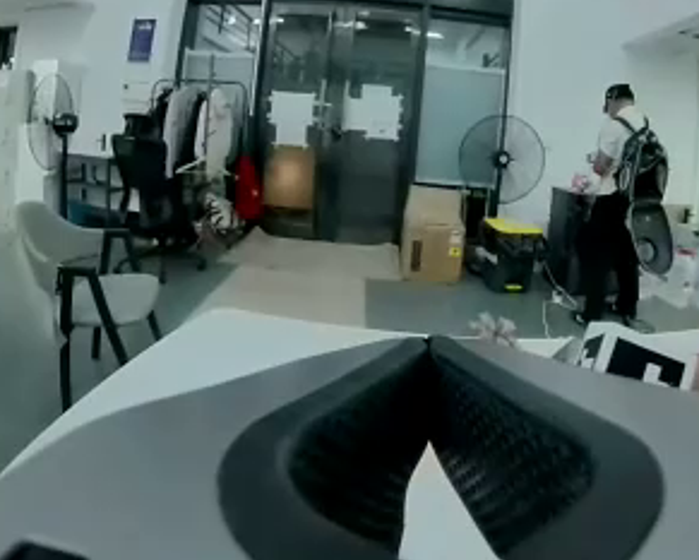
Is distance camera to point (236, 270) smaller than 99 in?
nope
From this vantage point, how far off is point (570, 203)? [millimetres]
2972 mm
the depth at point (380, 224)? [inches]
173.0 in
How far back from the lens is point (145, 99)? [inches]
152.5 in
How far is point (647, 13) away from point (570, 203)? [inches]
95.1 in
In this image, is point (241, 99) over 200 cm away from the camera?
yep
